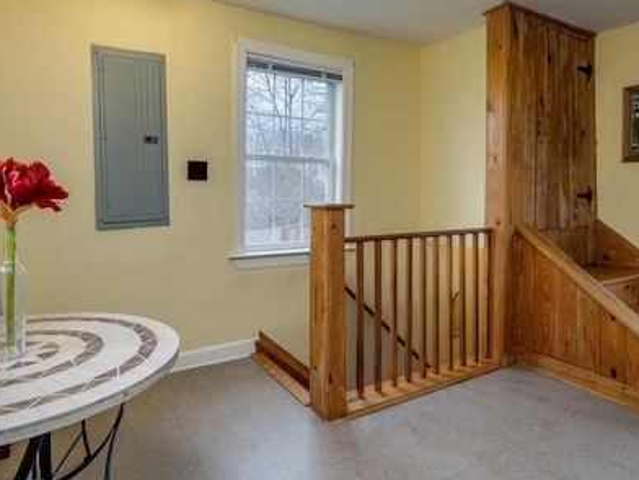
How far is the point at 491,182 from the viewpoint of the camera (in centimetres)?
297

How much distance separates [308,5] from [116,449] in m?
2.83

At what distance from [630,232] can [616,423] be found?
165cm

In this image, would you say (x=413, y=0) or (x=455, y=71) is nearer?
(x=413, y=0)

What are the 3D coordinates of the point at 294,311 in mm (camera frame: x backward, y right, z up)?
(-3371, -187, -524)

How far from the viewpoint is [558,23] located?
302 centimetres

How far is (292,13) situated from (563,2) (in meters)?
1.85

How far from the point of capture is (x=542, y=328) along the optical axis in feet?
9.50

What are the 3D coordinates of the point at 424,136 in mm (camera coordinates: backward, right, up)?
(-3846, 962, 956)

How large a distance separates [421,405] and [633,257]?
2.11 meters

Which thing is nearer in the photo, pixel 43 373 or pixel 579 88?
pixel 43 373

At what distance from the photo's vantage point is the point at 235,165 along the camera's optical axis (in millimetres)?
3018

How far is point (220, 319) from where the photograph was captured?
3.09 meters

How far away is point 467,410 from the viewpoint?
7.94 feet

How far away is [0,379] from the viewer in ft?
3.75

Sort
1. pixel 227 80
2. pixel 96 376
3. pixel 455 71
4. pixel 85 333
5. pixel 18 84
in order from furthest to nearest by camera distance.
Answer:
pixel 455 71 → pixel 227 80 → pixel 18 84 → pixel 85 333 → pixel 96 376

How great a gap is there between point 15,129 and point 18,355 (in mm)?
1679

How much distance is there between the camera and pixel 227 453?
81.3 inches

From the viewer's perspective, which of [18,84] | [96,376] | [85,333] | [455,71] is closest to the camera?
[96,376]

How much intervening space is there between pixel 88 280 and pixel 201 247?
69 centimetres

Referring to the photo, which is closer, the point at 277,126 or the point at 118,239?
the point at 118,239

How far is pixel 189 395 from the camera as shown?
262cm

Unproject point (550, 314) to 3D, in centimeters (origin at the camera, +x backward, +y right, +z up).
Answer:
(-283, 150, -47)
